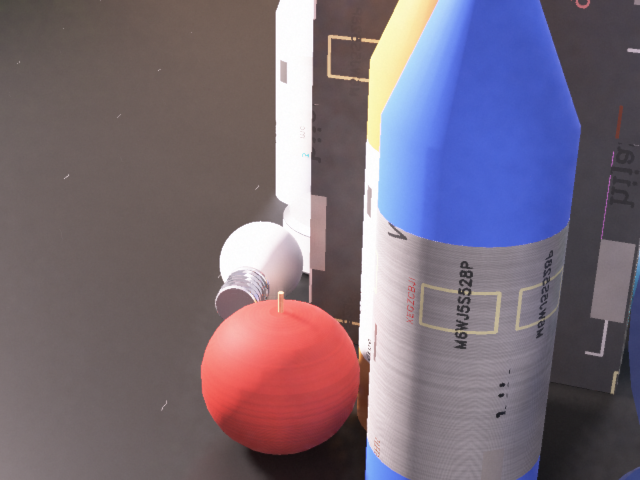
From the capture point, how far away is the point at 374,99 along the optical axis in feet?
1.580

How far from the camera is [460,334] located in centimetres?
41.4

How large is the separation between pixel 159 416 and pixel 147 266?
175 millimetres

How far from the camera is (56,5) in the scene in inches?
54.27

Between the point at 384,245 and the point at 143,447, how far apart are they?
18.6cm

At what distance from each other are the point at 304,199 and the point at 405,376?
31.2cm

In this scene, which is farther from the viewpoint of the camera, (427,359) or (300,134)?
(300,134)

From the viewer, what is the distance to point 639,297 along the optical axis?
425 mm

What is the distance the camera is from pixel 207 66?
1.140 m

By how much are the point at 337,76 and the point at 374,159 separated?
3.52 inches

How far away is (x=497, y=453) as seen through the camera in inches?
17.29

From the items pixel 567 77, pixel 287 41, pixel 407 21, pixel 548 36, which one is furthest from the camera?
pixel 287 41

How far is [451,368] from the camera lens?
1.381ft

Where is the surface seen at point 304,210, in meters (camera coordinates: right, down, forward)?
(-0.010, -0.019, 0.714)

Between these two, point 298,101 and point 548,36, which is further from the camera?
point 298,101

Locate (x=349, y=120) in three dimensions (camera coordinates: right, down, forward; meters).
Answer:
(0.016, -0.063, 0.572)

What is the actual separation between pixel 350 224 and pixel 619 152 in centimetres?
14.9

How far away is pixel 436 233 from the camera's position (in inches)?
15.76

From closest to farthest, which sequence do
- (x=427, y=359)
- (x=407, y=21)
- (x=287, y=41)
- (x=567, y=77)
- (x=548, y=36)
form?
(x=548, y=36) < (x=427, y=359) < (x=407, y=21) < (x=567, y=77) < (x=287, y=41)

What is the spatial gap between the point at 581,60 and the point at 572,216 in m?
0.081

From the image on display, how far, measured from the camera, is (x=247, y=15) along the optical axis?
1348 millimetres

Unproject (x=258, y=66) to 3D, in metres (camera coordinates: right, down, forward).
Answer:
(-0.065, -0.183, 1.144)
